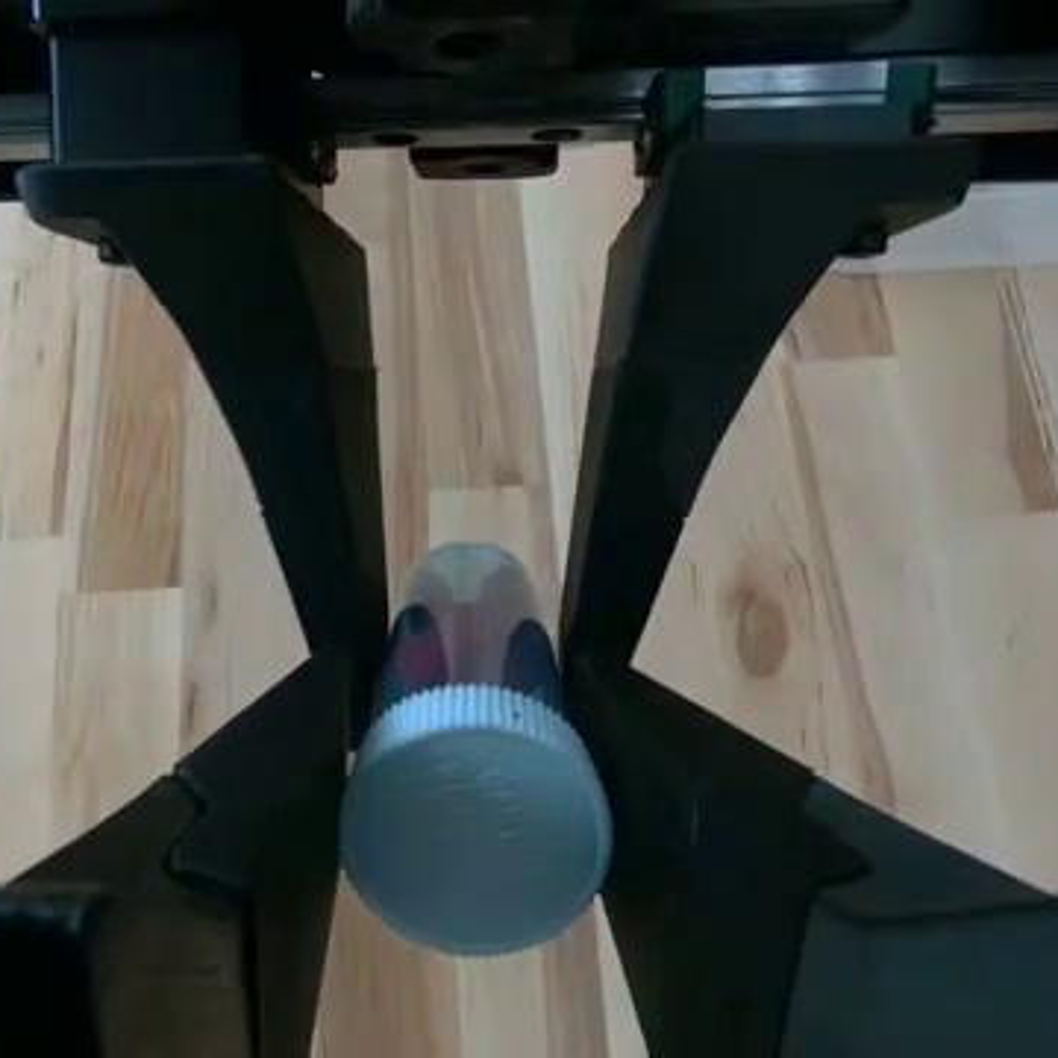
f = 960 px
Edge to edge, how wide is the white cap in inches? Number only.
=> 1.0
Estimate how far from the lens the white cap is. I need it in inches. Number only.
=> 3.4
